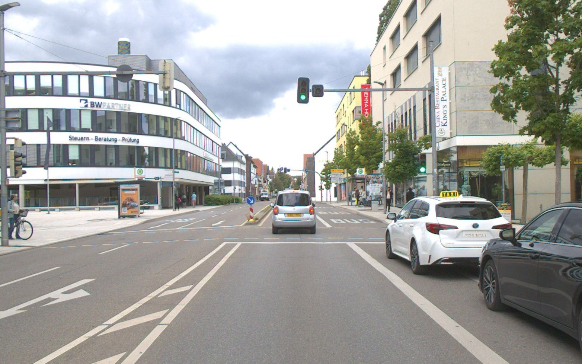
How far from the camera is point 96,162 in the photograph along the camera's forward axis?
2833 inches

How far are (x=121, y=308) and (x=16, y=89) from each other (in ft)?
212

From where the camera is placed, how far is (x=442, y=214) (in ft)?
35.3

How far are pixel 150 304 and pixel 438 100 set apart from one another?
2652cm

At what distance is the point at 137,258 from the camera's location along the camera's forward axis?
1504 cm

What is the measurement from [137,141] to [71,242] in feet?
160

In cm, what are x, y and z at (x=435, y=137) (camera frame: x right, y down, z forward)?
(773, -226, 3205)

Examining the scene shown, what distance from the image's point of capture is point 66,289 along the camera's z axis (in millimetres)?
10054

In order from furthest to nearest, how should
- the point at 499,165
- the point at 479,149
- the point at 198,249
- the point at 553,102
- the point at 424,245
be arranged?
1. the point at 479,149
2. the point at 499,165
3. the point at 198,249
4. the point at 553,102
5. the point at 424,245

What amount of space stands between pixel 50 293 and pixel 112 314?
111 inches

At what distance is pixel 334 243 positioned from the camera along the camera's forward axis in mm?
18344

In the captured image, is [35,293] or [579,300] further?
[35,293]

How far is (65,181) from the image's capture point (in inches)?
2561

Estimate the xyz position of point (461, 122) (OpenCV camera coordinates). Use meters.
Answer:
(8.87, -2.95, 31.12)

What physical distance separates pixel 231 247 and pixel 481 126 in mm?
18907

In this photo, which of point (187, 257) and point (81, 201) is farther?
point (81, 201)

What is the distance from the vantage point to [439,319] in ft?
23.7

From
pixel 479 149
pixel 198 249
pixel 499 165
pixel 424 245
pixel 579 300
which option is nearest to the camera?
pixel 579 300

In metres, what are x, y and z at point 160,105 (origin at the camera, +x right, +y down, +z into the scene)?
(-15.92, -8.90, 73.81)

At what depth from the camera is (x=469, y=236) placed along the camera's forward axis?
10570 mm

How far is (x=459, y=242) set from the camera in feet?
34.5

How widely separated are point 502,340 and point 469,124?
86.4 ft

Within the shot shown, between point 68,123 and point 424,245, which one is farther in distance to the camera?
point 68,123
